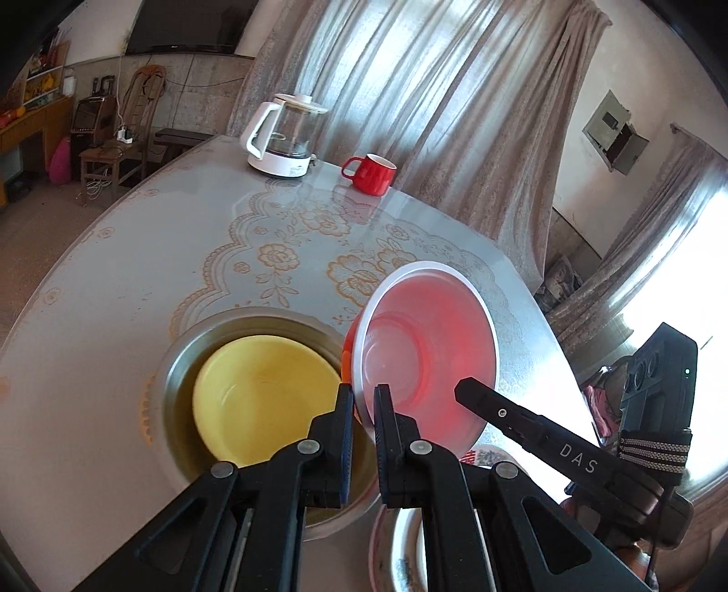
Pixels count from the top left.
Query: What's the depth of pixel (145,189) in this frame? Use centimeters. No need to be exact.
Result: Depth: 32 cm.
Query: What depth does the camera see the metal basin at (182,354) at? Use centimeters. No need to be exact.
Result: Approximately 17 cm.
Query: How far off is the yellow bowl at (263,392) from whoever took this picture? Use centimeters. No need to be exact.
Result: Maybe 22 cm.
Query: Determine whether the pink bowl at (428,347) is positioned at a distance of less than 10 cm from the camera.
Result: no
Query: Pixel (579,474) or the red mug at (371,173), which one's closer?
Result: The closer one is pixel (579,474).
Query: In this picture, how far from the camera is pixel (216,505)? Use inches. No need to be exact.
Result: Approximately 2 in.
